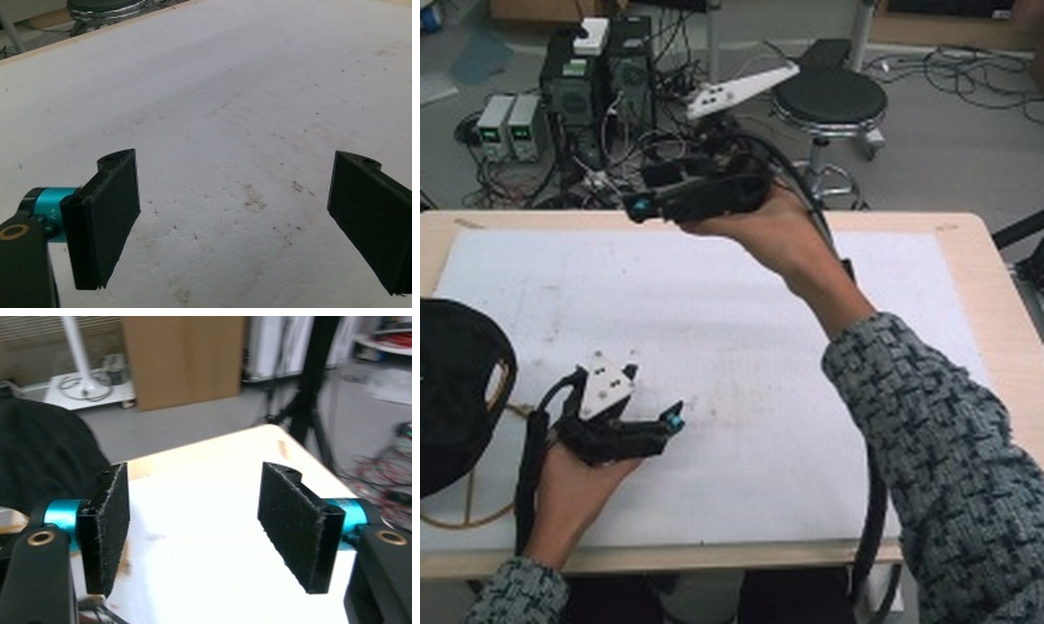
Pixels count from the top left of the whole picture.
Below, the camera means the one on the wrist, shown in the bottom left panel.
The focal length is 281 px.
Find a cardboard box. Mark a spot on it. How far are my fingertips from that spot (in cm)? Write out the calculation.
Where the fingertips would meet: at (187, 485), depth ≈ 11.2 cm
Cardboard box: at (183, 355), depth ≈ 188.0 cm
Forward = object depth - fingertip depth = 188.0 - 11.2 = 176.8 cm
Right of the fingertips ≈ 11.1 cm
Down from the fingertips ≈ -78.0 cm
Straight-line distance = √(forward² + right² + down²) = √(176.8² + 11.1² + (-78.0)²) = 193.6 cm
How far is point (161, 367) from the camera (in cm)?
191.6
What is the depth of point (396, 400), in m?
1.853
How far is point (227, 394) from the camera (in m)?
2.123
